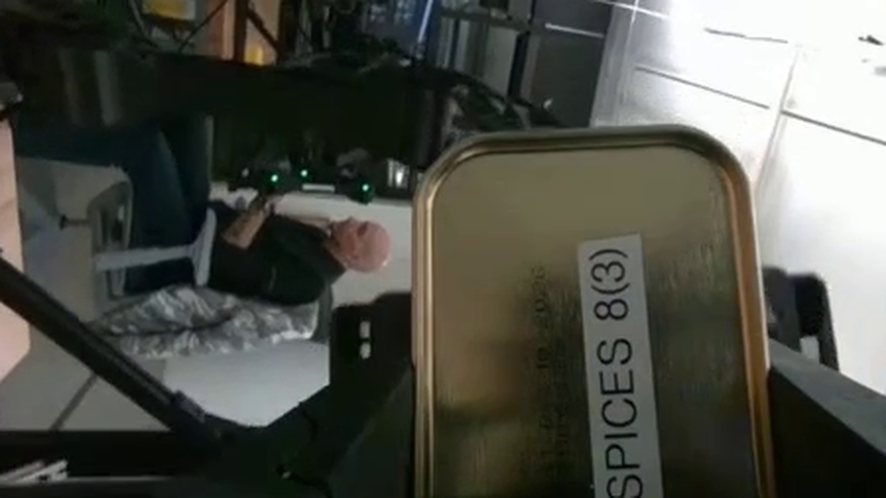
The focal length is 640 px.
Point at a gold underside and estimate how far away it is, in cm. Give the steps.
Location: (579, 355)
Endpoints: (417, 364), (763, 357)
Apparent span = sqrt((763 - 417)**2 + (364 - 357)**2) = 346 px
Actual span ~ 4.8 cm
Depth = focal length * actual span / apparent span = 640 * 4.8 / 346 = 8.9 cm
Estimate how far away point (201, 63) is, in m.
0.50
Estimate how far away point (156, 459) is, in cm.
60.4
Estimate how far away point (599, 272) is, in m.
0.09
